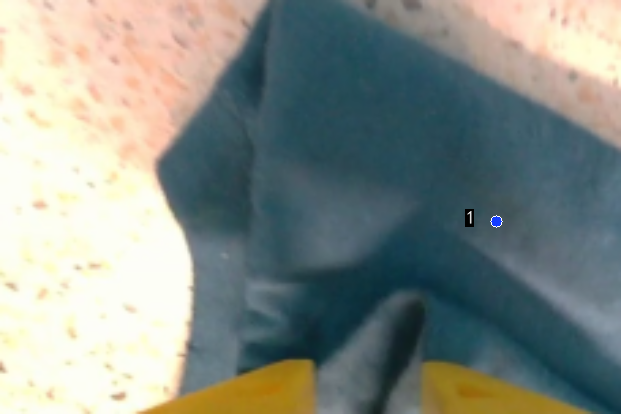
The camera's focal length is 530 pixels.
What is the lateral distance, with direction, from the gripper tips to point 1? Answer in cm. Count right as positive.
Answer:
2.6
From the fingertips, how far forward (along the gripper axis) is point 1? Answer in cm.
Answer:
2.5
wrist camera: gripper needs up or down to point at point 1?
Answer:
up
